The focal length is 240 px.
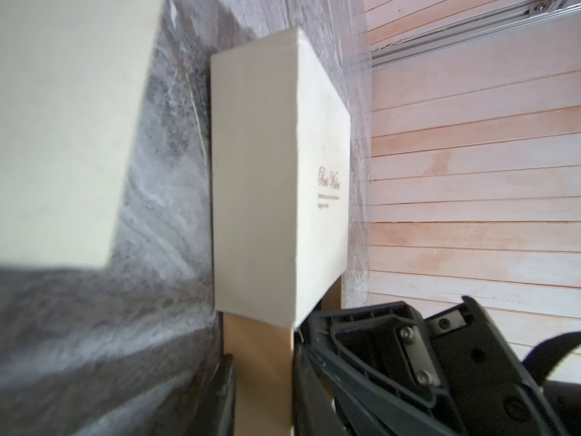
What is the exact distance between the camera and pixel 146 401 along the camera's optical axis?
0.066 m

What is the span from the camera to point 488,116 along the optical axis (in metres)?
0.667

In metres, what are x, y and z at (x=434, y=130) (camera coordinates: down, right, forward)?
(-0.218, 0.380, 0.707)

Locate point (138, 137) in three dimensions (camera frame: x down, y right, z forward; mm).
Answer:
(-21, -43, 65)

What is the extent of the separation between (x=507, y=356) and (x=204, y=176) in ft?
0.513

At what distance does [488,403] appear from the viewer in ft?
0.399

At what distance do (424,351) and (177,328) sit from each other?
0.407 feet

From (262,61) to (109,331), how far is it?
89mm

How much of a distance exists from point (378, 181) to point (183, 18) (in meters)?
0.736

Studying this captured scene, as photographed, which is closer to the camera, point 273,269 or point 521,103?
point 273,269

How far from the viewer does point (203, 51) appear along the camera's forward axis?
0.297ft

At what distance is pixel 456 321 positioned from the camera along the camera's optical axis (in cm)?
14.8

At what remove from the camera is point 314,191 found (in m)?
0.096

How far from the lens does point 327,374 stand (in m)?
0.110

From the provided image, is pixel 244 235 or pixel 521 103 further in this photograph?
pixel 521 103

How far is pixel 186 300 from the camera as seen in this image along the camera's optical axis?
81 millimetres

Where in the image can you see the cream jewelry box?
(280,181)

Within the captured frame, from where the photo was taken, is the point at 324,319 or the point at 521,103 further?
the point at 521,103
